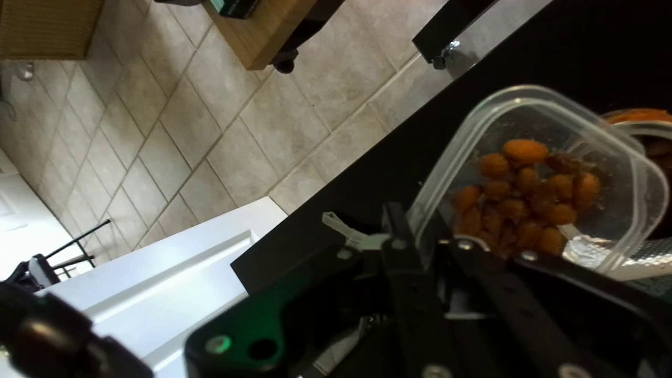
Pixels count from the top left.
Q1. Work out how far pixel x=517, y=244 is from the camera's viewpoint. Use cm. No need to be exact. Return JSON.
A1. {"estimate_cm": 18}

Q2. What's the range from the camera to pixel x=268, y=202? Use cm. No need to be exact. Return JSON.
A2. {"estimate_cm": 158}

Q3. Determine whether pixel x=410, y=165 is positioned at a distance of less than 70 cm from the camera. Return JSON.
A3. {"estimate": true}

